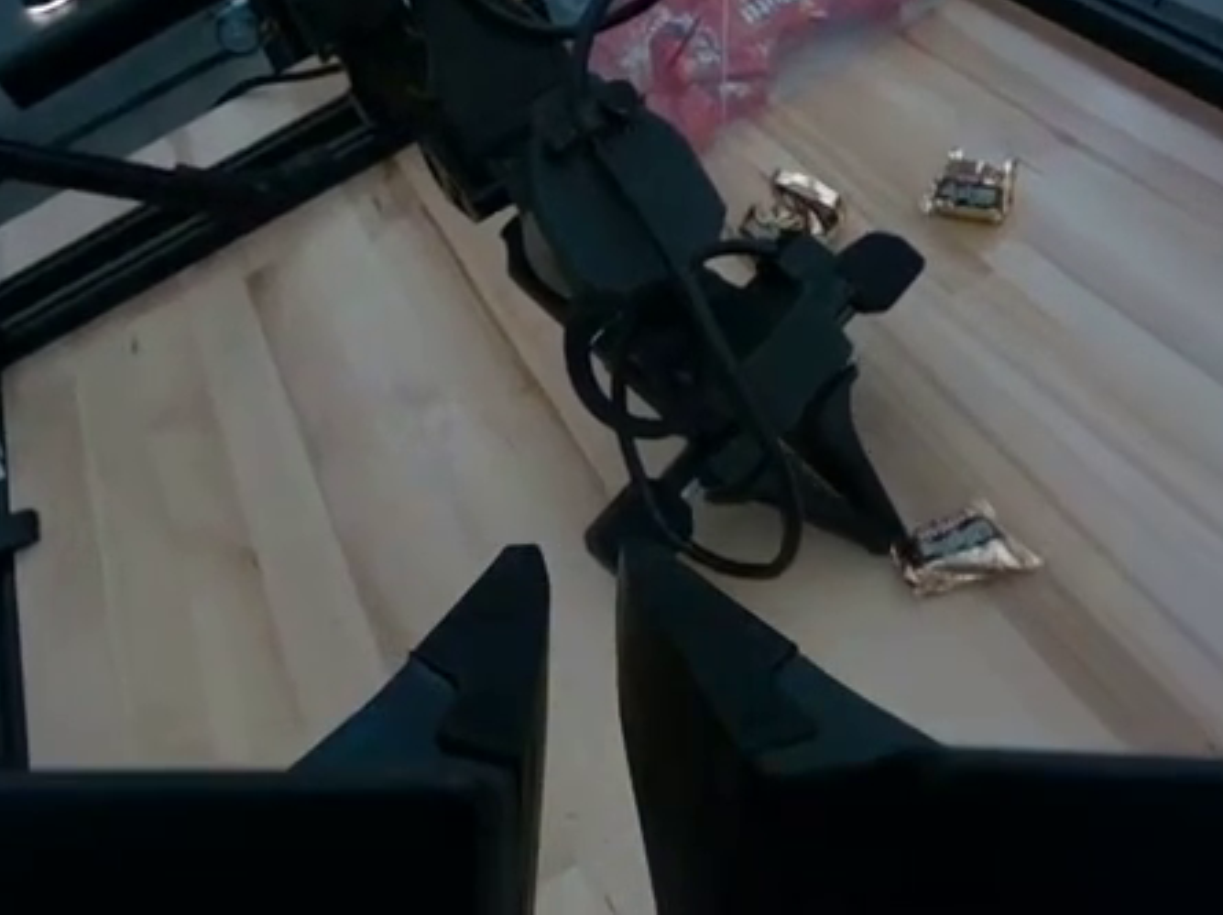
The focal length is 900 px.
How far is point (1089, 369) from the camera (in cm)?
41.2
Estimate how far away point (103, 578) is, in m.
0.521
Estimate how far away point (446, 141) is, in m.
0.370
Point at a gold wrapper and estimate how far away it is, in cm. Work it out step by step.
Position in the image: (957, 553)
Edge pixels: (907, 579), (1008, 534)
Size in pixels = √((1008 − 907)² + (579 − 534)²) = 111 px
Real size ≈ 4.7 cm
Distance from the camera = focal length × real size ÷ size in pixels = 900 × 4.7 ÷ 111 = 38.1 cm
